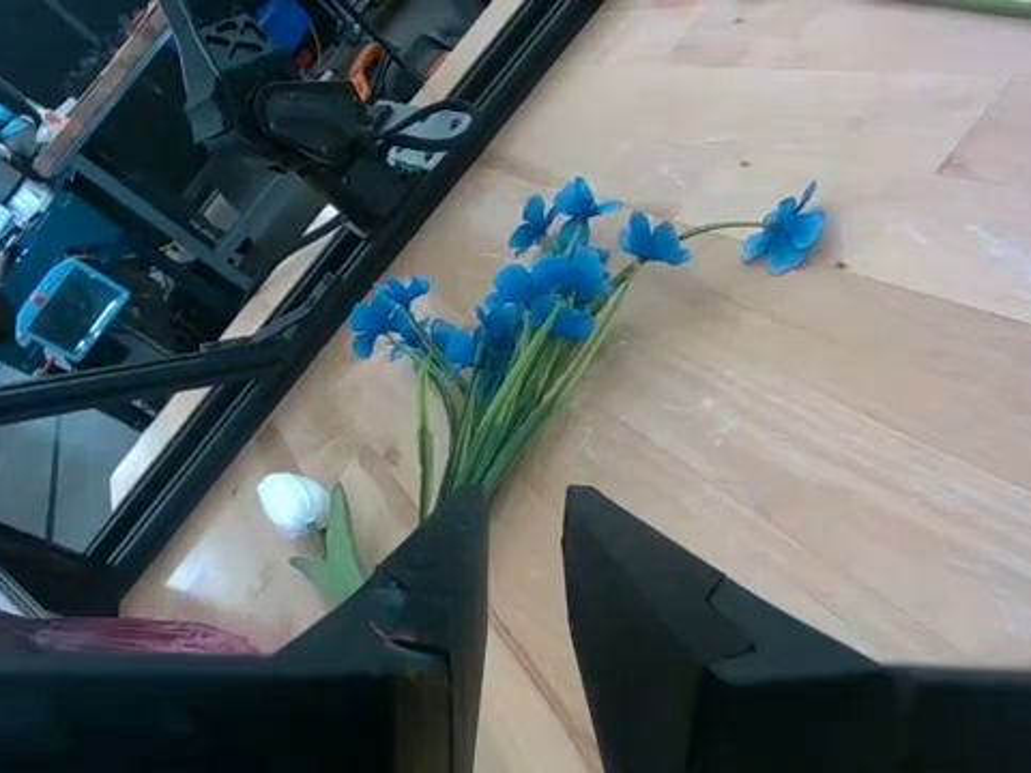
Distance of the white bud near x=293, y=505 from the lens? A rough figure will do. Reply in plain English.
I'd estimate 37 cm.

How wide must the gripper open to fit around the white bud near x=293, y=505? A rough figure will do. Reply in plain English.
I'd say 4 cm.

